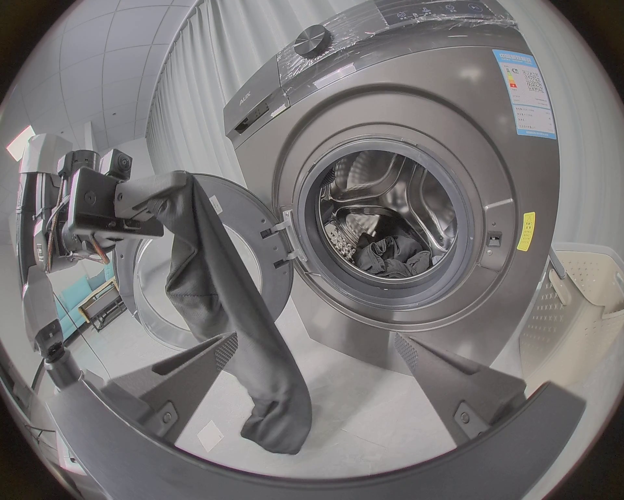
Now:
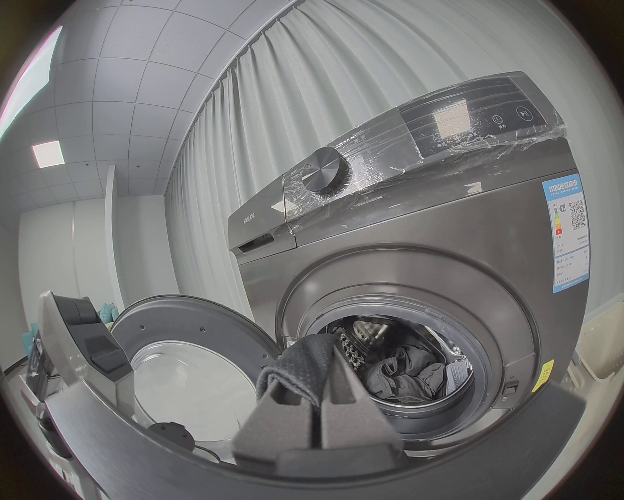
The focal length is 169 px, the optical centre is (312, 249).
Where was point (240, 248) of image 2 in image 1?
[236, 129]
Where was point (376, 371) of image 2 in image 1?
[366, 250]
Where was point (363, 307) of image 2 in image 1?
[349, 147]
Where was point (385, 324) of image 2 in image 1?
[376, 214]
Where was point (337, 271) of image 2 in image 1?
[326, 121]
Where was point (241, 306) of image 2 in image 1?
hidden
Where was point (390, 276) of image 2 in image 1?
[371, 115]
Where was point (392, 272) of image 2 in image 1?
[373, 112]
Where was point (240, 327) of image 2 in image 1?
[240, 194]
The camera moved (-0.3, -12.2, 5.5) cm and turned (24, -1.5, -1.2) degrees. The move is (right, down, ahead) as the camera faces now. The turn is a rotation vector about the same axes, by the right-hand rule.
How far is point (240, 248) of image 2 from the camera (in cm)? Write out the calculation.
Same point in image 1: (236, 129)
Lens distortion: too large to triangulate
Estimated depth: about 35.7 cm
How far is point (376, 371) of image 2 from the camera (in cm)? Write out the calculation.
Same point in image 1: (366, 250)
Lens distortion: too large to triangulate
Estimated depth: about 35.9 cm
